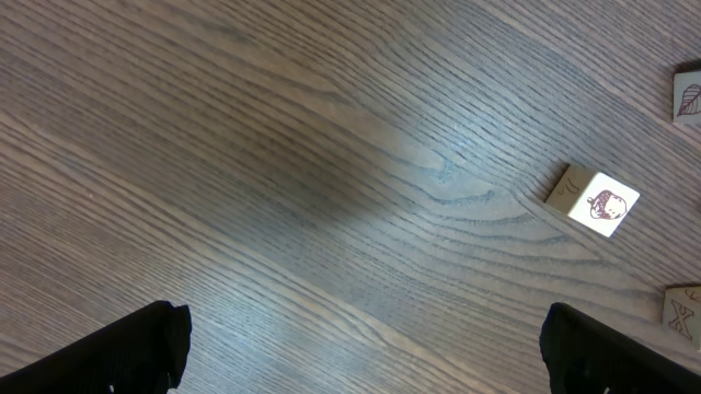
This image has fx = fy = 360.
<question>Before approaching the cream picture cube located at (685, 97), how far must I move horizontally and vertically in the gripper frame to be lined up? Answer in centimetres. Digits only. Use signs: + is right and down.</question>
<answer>20.0, -3.3</answer>
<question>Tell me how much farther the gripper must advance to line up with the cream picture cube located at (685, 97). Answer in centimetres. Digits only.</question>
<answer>14.6</answer>
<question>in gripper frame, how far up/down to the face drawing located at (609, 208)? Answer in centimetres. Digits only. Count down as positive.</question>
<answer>2.4</answer>
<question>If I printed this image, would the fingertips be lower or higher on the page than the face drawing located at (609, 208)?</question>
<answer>lower</answer>
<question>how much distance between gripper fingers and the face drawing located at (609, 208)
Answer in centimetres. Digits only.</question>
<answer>19.0</answer>
